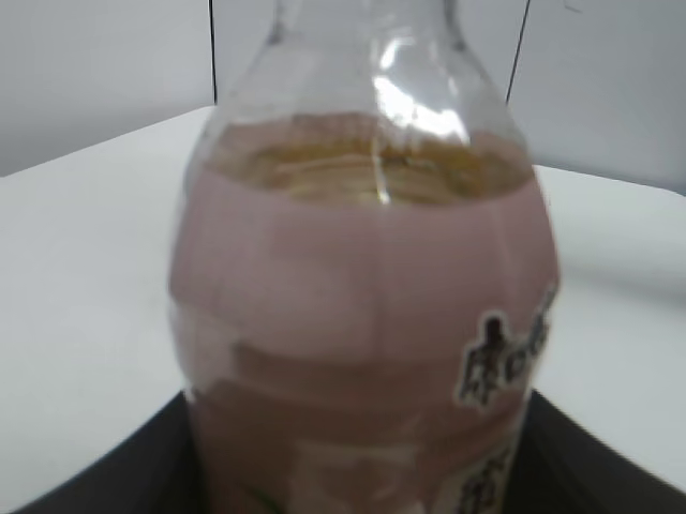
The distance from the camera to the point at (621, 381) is 25.3 centimeters.
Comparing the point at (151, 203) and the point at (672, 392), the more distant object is the point at (151, 203).
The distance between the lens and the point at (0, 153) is 46.1 centimeters.
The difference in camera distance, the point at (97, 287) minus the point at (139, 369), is 5.1 centimeters.
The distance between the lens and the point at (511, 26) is 47.8 centimeters.
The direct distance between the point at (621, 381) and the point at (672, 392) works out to 2.3 centimeters.
